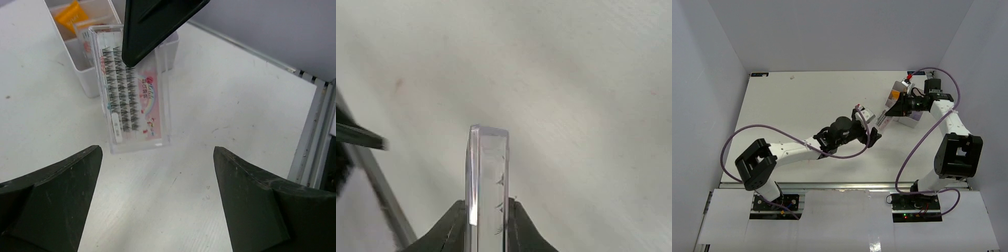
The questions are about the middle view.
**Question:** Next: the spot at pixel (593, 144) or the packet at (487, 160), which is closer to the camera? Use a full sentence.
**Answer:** Checking the spot at pixel (593, 144) against the packet at (487, 160), the one with less depth is the packet at (487, 160).

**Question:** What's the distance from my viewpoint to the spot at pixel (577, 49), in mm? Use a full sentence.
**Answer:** In camera coordinates, the spot at pixel (577, 49) has a depth of 351 millimetres.

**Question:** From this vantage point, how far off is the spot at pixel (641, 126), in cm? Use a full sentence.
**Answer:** From where the picture was taken, the spot at pixel (641, 126) is about 30.1 centimetres away.

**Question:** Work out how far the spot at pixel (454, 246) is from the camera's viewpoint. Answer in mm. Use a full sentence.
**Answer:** Relative to the camera, the spot at pixel (454, 246) sits at a depth of 97 millimetres.

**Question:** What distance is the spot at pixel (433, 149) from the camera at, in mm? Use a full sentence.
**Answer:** The estimated depth of the spot at pixel (433, 149) from the camera is 472 millimetres.

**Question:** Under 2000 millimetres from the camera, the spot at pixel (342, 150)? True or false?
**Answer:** true

